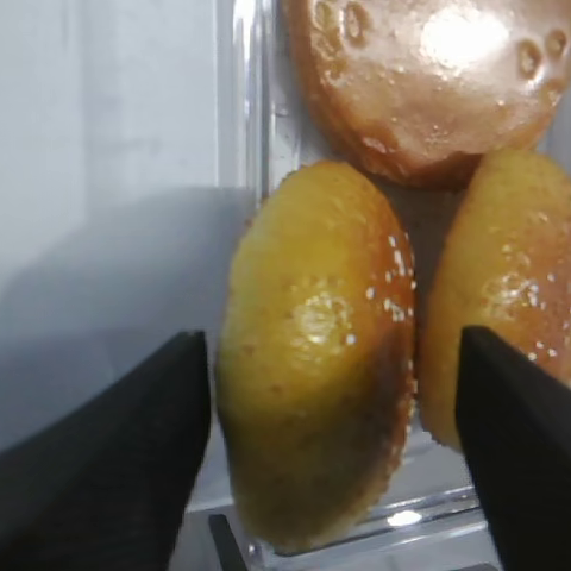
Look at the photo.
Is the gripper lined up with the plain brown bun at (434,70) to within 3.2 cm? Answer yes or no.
no
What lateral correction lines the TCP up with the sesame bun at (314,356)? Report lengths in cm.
0.4 cm left
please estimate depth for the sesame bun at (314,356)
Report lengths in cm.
10.7 cm
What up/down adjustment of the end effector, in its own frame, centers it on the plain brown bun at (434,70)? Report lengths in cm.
5.9 cm up
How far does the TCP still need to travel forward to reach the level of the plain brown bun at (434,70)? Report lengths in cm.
7.8 cm
